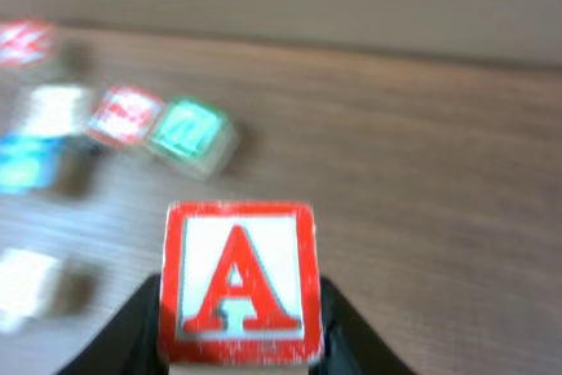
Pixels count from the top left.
**Question:** Would the red-faced cube at (240, 276) need a longer hook than the bird-marked cube at (191, 137) to pull it in to the camera?
**Answer:** no

**Question:** Suppose the picture is rotated 270 degrees counterclockwise. Is the bird-marked cube at (191, 137) then in the top or bottom half?
**Answer:** top

**Question:** Which way should the bird-marked cube at (191, 137) slide to reach the nearer side edge of the photo, right or left?
**Answer:** left

